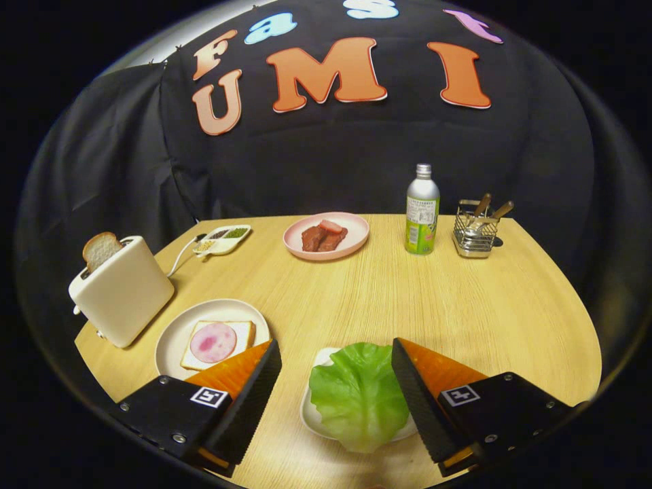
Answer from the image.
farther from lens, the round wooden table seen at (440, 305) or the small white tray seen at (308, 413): round wooden table
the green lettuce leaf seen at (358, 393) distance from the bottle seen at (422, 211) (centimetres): 32
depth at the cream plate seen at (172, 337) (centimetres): 27
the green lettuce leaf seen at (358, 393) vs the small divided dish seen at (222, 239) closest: green lettuce leaf
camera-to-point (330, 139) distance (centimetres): 62
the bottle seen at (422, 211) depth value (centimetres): 35
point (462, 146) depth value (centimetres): 48
